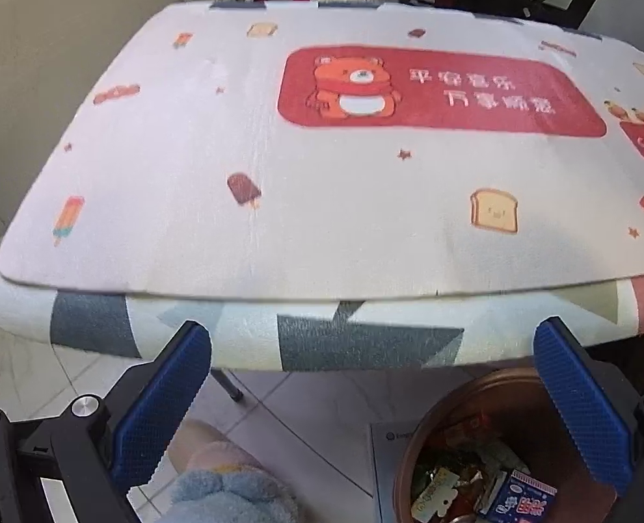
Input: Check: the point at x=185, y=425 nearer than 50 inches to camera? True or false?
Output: True.
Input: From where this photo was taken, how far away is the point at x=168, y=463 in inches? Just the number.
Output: 24.6
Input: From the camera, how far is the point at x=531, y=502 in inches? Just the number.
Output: 15.8
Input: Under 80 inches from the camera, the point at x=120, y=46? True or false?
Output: True.
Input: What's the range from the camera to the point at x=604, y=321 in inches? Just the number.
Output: 9.5
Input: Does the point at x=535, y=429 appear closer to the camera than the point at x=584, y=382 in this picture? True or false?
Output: False.
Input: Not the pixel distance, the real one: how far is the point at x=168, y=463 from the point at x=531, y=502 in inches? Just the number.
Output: 23.1
